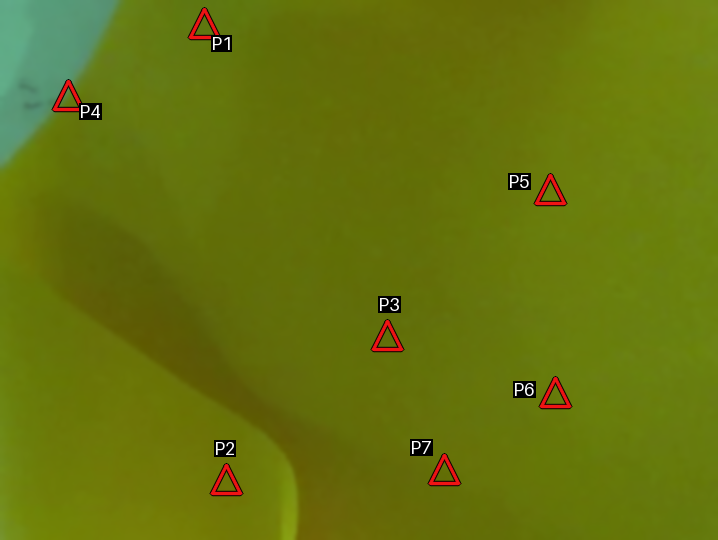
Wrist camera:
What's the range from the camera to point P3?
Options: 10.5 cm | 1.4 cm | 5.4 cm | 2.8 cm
10.5 cm
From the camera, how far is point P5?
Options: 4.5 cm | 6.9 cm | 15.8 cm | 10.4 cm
10.4 cm
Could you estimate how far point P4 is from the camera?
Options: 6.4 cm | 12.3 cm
12.3 cm
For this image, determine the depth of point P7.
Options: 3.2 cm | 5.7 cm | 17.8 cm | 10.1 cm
10.1 cm
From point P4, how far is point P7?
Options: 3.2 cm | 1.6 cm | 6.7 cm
6.7 cm
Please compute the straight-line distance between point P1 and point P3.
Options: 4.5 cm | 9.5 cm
4.5 cm
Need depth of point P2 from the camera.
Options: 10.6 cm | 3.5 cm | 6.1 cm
10.6 cm
